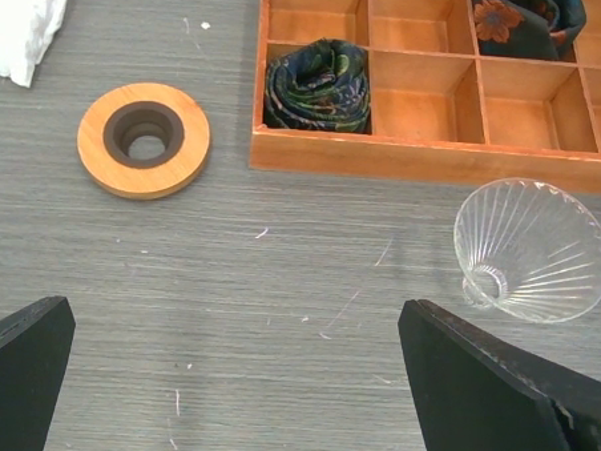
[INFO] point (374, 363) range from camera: 40.2 centimeters
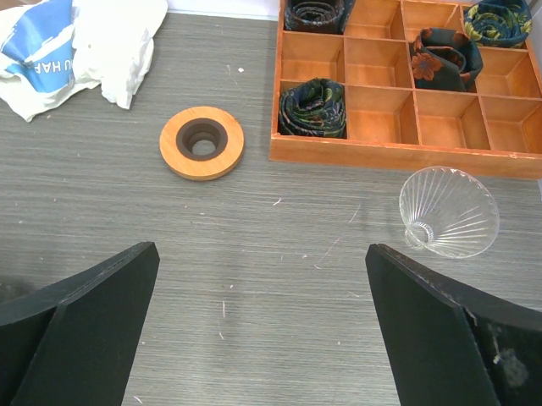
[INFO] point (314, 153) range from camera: 43.6 centimeters
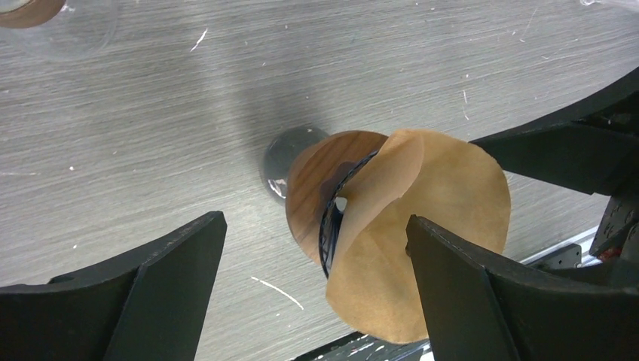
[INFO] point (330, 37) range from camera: 33.4 centimeters
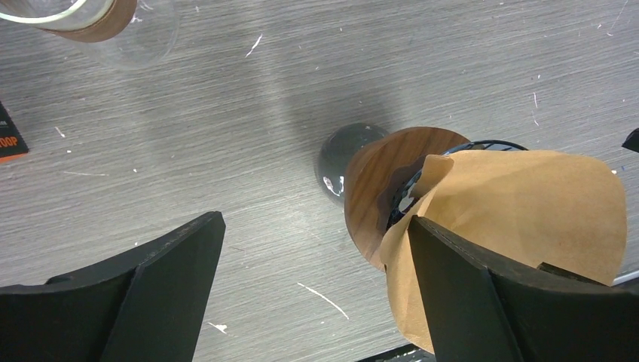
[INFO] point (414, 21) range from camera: 31.9 centimeters
